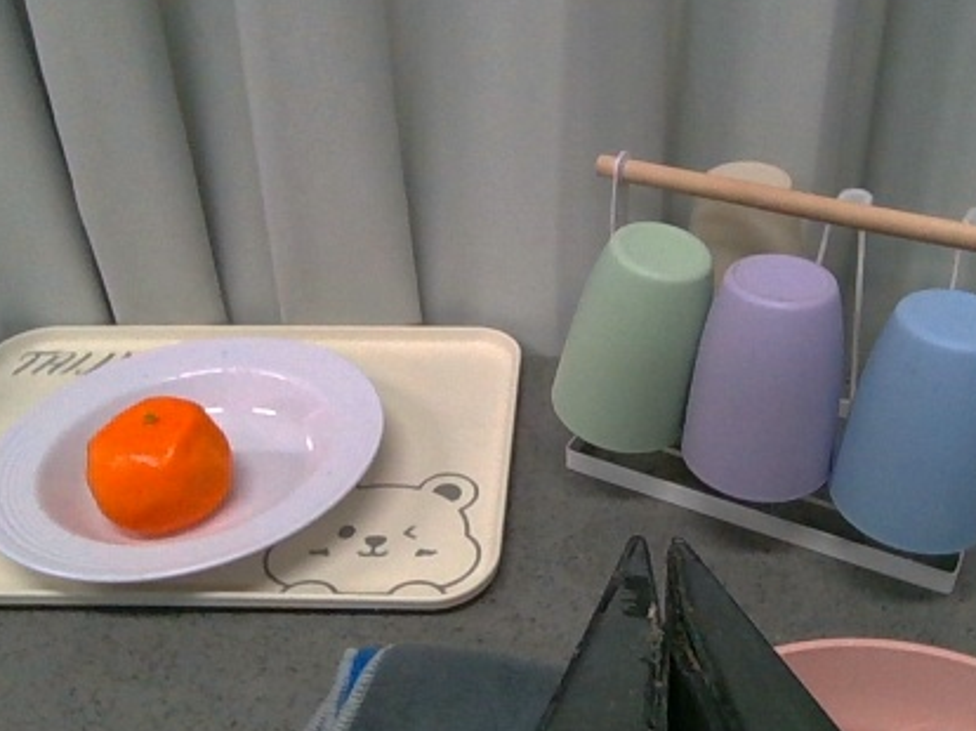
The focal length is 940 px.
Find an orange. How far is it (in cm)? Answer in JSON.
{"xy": [163, 458], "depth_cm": 49.3}
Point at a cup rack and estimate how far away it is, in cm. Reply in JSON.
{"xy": [807, 522], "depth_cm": 51.2}
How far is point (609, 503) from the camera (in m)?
0.553
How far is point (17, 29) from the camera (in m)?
0.586
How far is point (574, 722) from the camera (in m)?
0.072
